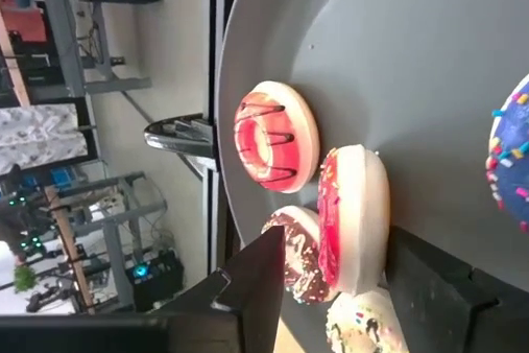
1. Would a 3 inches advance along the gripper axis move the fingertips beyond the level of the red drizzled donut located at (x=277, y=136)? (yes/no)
Yes.
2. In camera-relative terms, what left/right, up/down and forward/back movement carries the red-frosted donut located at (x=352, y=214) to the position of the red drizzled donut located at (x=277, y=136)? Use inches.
Left: 1.0 inches, up: 1.1 inches and forward: 1.5 inches.
